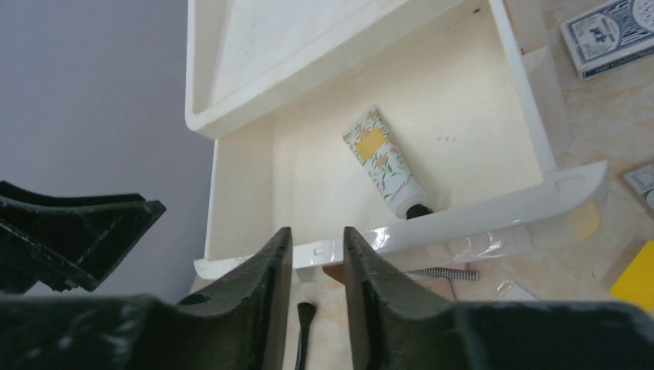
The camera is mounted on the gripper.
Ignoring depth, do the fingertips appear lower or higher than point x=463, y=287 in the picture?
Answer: The fingertips are higher in the picture.
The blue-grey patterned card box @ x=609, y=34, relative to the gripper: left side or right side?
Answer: Right, as far as I can tell.
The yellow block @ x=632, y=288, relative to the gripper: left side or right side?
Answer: Right, as far as I can tell.
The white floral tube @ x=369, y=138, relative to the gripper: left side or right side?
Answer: Right, as far as I can tell.
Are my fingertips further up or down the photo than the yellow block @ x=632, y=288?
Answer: The fingertips are further up in the photo.
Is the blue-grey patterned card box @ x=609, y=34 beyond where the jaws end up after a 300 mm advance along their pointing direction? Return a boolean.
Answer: False
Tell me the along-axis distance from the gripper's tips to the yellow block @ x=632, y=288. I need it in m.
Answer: I'd say 0.02 m.
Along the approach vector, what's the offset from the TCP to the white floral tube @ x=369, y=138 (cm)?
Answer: Around 12 cm forward.
